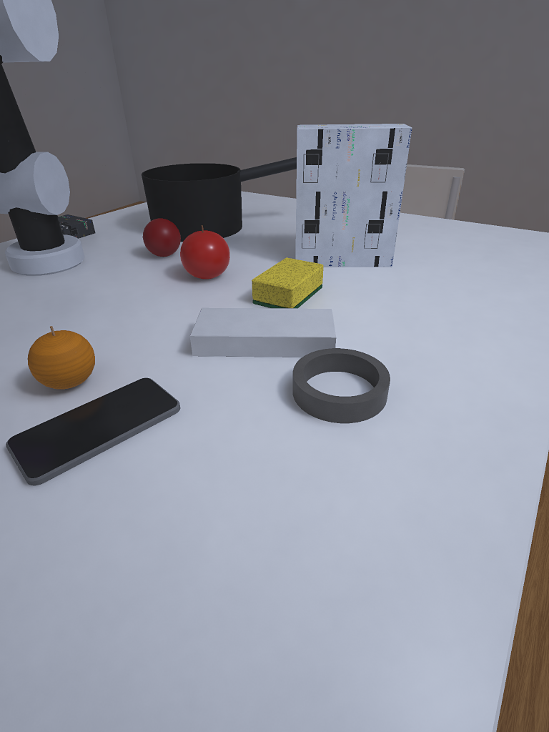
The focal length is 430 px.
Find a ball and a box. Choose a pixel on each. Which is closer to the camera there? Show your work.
Ball: at (161, 237), depth ≈ 75.4 cm
Box: at (349, 192), depth ≈ 67.4 cm
Comparison: 67.4 < 75.4
Closer: box
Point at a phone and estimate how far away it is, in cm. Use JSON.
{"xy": [89, 429], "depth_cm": 39.5}
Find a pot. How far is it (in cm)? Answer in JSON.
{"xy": [203, 196], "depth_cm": 82.2}
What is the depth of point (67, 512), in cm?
32.9
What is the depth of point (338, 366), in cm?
47.7
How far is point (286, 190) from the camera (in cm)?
396.6
